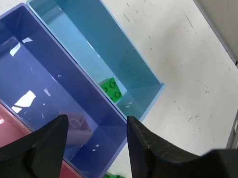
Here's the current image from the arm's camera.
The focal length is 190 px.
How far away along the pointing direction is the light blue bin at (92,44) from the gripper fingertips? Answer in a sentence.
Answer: Only counting the approach direction, the light blue bin at (92,44) is forward of the fingertip plane by 14.9 cm.
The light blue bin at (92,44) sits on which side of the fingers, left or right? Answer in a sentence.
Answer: To line up with the light blue bin at (92,44), the gripper must shift left.
